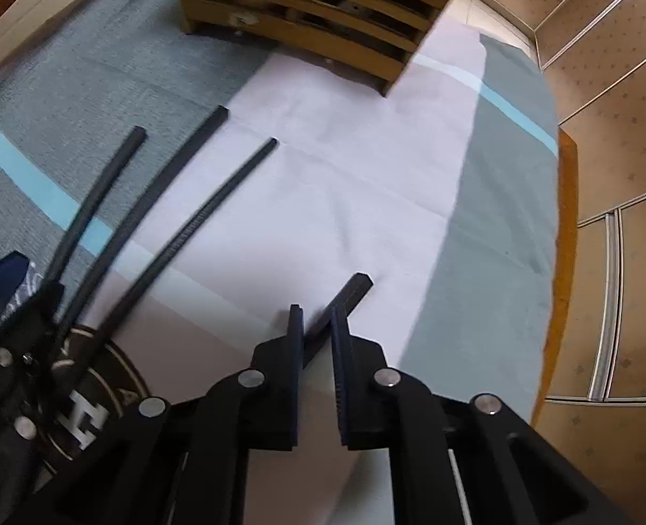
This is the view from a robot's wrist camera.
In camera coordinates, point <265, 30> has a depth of 6 inches.
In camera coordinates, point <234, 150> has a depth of 6 inches.
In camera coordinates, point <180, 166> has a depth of 5 inches.
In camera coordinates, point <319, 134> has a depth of 6 inches.
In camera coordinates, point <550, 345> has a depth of 6 inches.
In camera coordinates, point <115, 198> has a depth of 5 inches.
